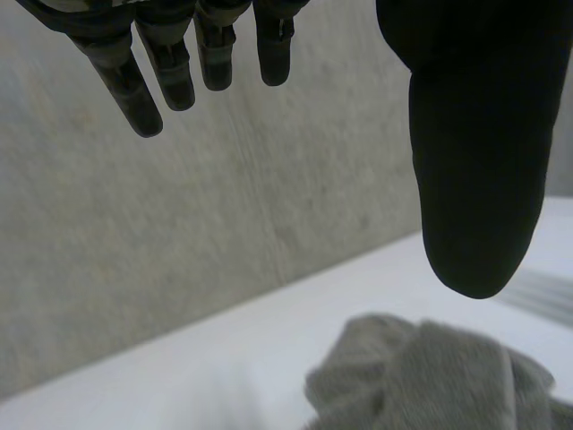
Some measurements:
Operator: Looking at this photo, is the spot at pixel (189, 410) or the spot at pixel (89, 321) farther from where the picture was taken?
Robot: The spot at pixel (89, 321)
Operator: What's the distance to the spot at pixel (288, 95) from the camera position?
Robot: 681 millimetres
Operator: Of the spot at pixel (134, 264) and the spot at pixel (363, 260), which is a longer way from the camera?
Robot: The spot at pixel (363, 260)
Operator: how far is it the spot at pixel (288, 95) to the spot at pixel (363, 260)
Robot: 373 millimetres
